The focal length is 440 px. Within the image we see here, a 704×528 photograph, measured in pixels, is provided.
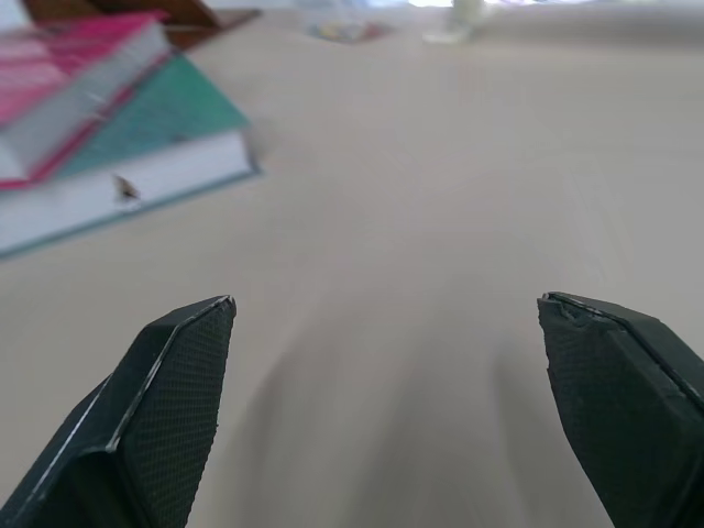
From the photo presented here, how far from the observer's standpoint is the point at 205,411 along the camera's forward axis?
0.081 metres

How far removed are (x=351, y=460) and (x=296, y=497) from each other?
0.017 meters

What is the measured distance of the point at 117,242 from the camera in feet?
0.729

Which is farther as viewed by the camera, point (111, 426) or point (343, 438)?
point (343, 438)

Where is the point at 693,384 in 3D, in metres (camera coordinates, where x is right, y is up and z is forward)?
(0.049, -0.017, 0.060)

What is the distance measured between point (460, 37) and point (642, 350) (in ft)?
1.359

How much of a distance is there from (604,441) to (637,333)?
0.063 ft

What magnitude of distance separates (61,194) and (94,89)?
8.6 centimetres

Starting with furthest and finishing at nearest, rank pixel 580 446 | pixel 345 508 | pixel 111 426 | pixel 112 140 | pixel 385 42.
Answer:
1. pixel 385 42
2. pixel 112 140
3. pixel 345 508
4. pixel 580 446
5. pixel 111 426

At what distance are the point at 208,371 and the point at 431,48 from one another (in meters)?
0.396

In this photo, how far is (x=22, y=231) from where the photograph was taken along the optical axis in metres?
0.231

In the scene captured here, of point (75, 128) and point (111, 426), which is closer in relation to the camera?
point (111, 426)

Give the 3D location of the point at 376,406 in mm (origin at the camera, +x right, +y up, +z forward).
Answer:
(9, -42, 129)

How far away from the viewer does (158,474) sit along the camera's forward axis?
63 millimetres

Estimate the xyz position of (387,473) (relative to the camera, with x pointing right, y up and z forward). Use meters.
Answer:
(0.011, -0.054, 0.113)

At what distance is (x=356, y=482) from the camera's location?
0.369 ft

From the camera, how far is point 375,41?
434 millimetres

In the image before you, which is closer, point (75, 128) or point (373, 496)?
point (373, 496)

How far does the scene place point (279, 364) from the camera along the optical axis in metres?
0.145

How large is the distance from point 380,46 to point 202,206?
283 mm

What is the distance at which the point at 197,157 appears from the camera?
0.788ft

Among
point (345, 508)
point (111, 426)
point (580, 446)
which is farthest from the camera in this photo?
point (345, 508)

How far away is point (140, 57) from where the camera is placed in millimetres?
334
